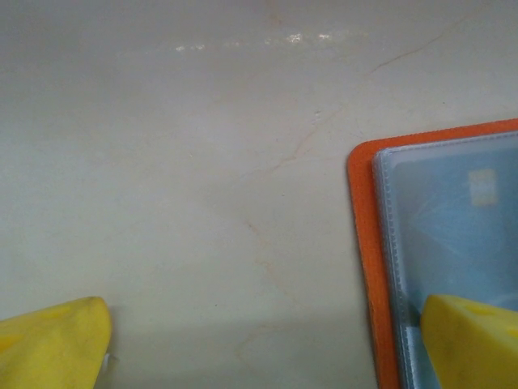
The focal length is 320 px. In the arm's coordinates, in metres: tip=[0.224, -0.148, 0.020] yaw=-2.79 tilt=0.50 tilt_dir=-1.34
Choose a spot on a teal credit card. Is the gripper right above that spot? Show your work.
Teal credit card: pixel (448, 194)
Going straight down, the gripper lands at: (263, 305)
Offset right in the picture: about 0.058 m
Offset up in the picture: about 0.034 m
Picture right, in the arm's axes = (cos(yaw), sin(yaw)) = (cos(-2.79), sin(-2.79)) = (-0.939, -0.344)
Picture up, in the arm's axes = (-sin(yaw), cos(yaw)) = (0.344, -0.939)
Move = offset right * picture right + offset up * picture up = 0.058 * (-0.939, -0.344) + 0.034 * (0.344, -0.939) = (-0.043, -0.052) m
Goal = tip + move = (0.224, -0.148) + (-0.043, -0.052) = (0.181, -0.200) m
Distance to move = sqrt((-0.043)^2 + (-0.052)^2) = 0.067 m
Lined up (within 0.02 m)? 0.067 >= 0.02, so no
